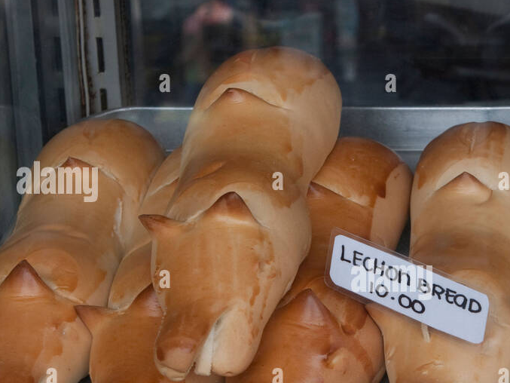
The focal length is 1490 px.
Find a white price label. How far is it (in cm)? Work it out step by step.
Position in the image: (408, 288)
Opposite edges: (332, 253), (485, 323)
Size in pixels = √((485 − 332)² + (323 − 253)²) = 168 px
Physical size ≈ 8.7 cm
Depth = focal length × physical size ÷ size in pixels = 1490 × 8.7 ÷ 168 = 77.2 cm
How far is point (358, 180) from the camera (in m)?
0.881
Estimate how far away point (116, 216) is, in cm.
88.3
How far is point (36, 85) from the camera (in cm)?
96.9
